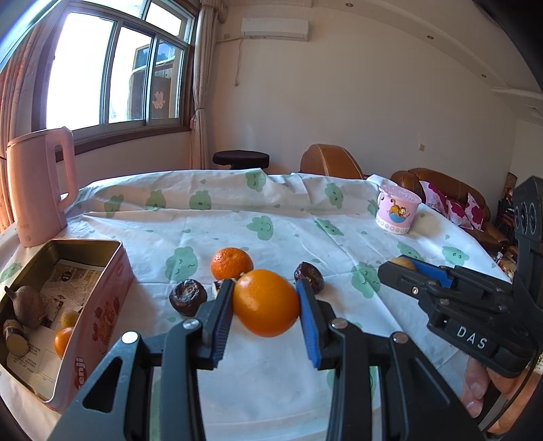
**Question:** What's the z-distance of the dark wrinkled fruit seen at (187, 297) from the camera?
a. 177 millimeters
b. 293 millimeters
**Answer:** a

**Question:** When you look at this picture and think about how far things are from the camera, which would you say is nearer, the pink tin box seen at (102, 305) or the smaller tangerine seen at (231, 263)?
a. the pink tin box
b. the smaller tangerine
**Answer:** a

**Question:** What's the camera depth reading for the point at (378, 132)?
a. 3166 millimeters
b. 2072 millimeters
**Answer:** b

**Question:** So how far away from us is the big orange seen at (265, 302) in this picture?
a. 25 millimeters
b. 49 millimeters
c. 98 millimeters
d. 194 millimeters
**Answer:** c

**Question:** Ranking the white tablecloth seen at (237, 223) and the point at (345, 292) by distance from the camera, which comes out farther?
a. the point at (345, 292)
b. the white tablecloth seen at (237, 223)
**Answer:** b

